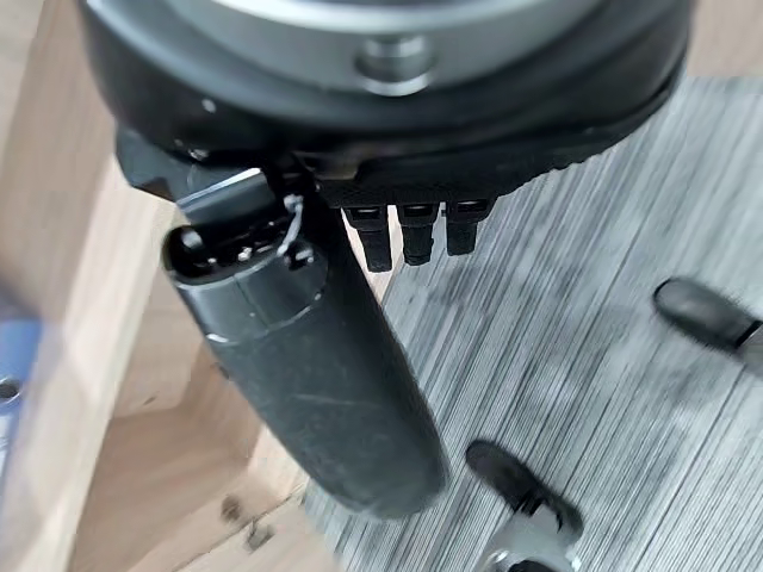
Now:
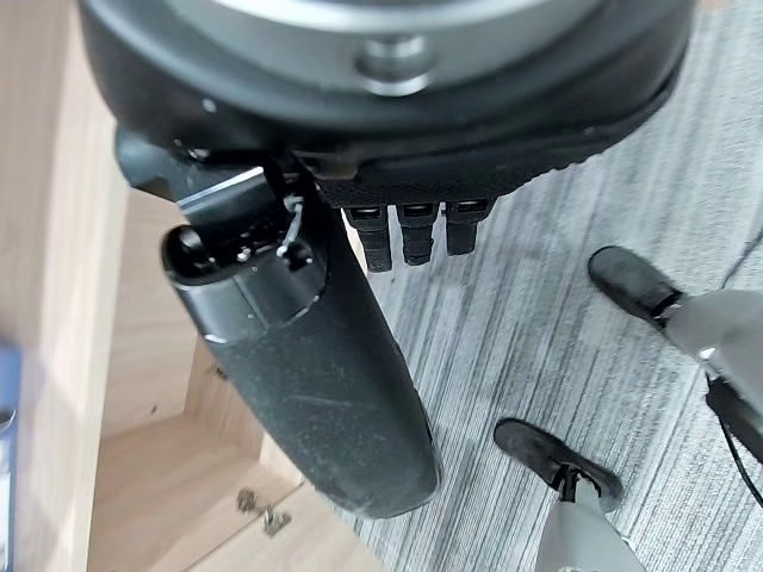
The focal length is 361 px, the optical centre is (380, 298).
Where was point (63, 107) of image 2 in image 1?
hidden
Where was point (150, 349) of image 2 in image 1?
[158, 339]
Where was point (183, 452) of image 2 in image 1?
[173, 448]
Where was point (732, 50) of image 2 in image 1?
out of view
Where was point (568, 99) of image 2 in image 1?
on the gripper
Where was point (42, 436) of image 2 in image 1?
[47, 416]
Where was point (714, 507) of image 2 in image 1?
out of view
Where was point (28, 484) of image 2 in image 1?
[22, 462]
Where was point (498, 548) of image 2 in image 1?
out of view
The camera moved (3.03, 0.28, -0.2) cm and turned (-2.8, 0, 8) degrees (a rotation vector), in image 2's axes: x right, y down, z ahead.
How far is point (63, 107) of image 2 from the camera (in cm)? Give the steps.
In image 1: hidden, so can't triangulate
Depth by eye ~ 30.6 cm
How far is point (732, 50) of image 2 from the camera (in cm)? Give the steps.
In image 1: out of view, so can't triangulate
Depth by eye ~ 45.7 cm
